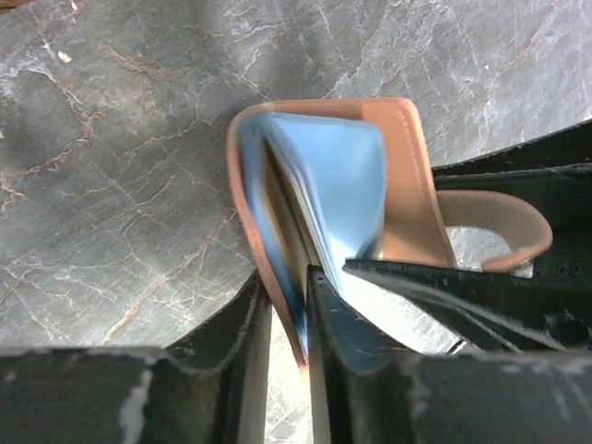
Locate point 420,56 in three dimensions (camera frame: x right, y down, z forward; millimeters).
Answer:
(67, -89, 214)

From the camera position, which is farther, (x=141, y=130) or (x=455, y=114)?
(x=455, y=114)

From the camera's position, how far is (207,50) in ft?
0.491

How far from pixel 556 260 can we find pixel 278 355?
143mm

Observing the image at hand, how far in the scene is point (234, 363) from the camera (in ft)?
0.209

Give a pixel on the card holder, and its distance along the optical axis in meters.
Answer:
(408, 176), 0.135 meters

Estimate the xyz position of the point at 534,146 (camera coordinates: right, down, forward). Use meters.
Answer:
(0.077, -0.024, 0.129)

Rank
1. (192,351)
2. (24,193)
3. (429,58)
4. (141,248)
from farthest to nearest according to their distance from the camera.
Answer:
1. (429,58)
2. (141,248)
3. (24,193)
4. (192,351)

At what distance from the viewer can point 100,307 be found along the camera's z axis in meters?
0.156

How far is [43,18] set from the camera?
0.119 metres

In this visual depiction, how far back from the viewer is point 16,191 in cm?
12.8

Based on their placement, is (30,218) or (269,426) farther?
(269,426)

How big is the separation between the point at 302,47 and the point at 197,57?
0.048 metres

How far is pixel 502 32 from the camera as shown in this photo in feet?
0.816

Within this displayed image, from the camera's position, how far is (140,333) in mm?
169

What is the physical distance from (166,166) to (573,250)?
15.4 centimetres

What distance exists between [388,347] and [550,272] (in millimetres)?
108

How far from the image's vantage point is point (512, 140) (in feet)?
0.966
